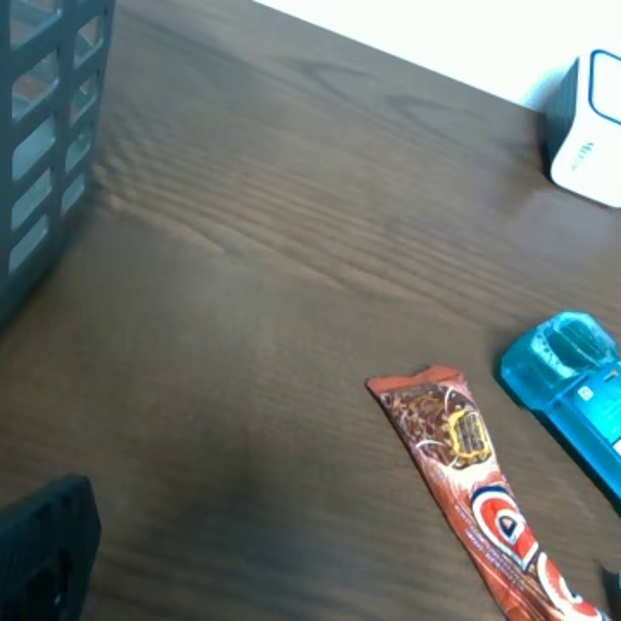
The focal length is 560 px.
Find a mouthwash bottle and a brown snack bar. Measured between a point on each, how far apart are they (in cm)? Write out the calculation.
Mouthwash bottle: at (604, 413), depth ≈ 28.4 cm
Brown snack bar: at (428, 404), depth ≈ 26.6 cm
Gap in the image plane ≈ 9.2 cm
Depth gap = 28.4 − 26.6 = 1.8 cm
Distance = √(gap in the image plane² + depth gap²) = √(9.2² + 1.8²) = 9.4 cm
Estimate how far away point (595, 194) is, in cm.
49.2
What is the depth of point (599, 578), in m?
0.259
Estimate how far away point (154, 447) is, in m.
0.228
